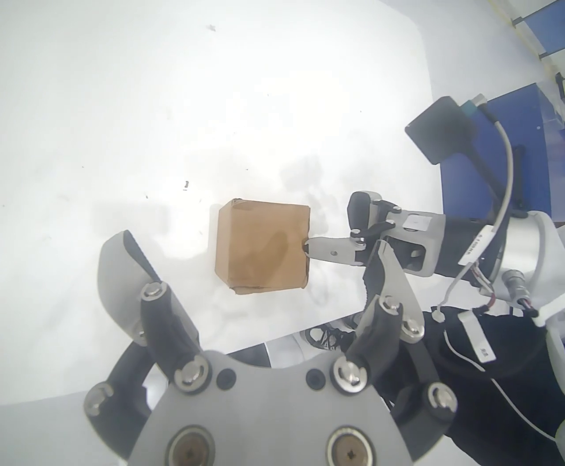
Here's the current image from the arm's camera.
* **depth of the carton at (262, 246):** 7.6in
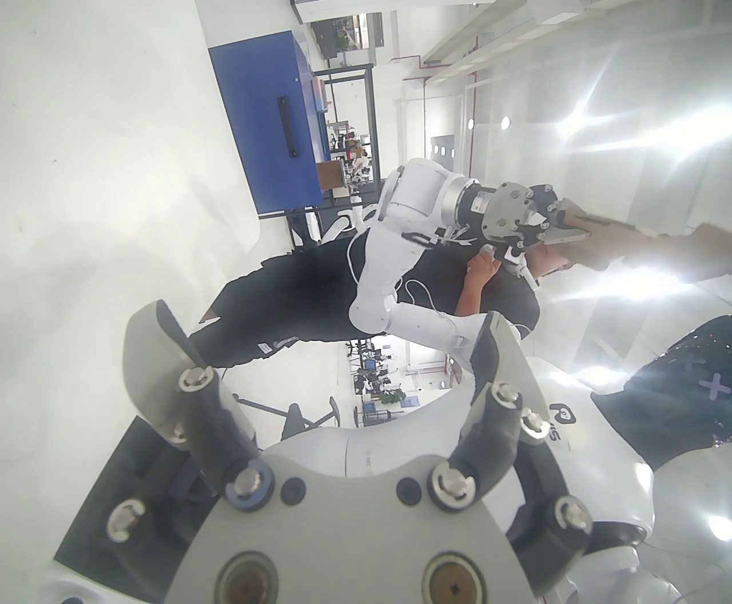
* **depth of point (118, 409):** 9.8in
